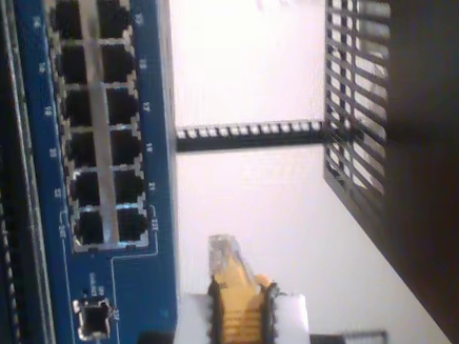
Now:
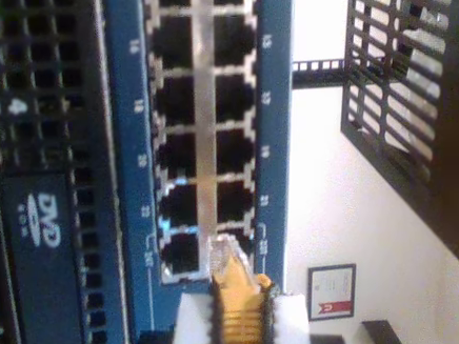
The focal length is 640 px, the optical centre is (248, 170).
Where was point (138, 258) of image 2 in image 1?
[54, 230]
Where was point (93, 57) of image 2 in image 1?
[6, 72]
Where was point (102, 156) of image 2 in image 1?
[15, 145]
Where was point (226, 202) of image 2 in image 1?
[120, 188]
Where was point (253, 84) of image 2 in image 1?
[135, 96]
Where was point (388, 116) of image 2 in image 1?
[354, 160]
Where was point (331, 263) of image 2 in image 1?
[361, 329]
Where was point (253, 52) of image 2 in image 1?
[133, 72]
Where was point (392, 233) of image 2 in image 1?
hidden
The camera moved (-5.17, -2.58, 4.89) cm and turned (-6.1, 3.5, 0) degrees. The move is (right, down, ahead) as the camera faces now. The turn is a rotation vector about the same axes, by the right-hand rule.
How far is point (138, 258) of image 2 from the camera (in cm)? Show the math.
Match in image 1: (54, 230)
Lens distortion: small
Corrected for the turn = (54, 230) rotated by (6.1, -3.5, 0) degrees = (11, 162)
Shift in x = 11 − 138 = -127 px
Pixels from centre = 11 − 248 = -237 px
Depth = (focal length × move right − pixels from centre × move ahead) / shift = (640 × (-5.17) − (-237) × 4.89) / (-127) = (-3308.8 − (-1158.93)) / (-127) = -2149.87 / (-127) = 16.9 cm
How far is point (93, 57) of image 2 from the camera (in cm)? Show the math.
Match in image 1: (6, 72)
Lens distortion: small
Corrected for the turn = (6, 72) rotated by (6.1, -3.5, 0) degrees = (-46, -3)
Shift in x = -46 − 93 = -139 px
Pixels from centre = -46 − 248 = -294 px
Depth = (focal length × move right − pixels from centre × move ahead) / shift = (640 × (-5.17) − (-294) × 4.89) / (-139) = (-3308.8 − (-1437.66)) / (-139) = -1871.14 / (-139) = 13.5 cm
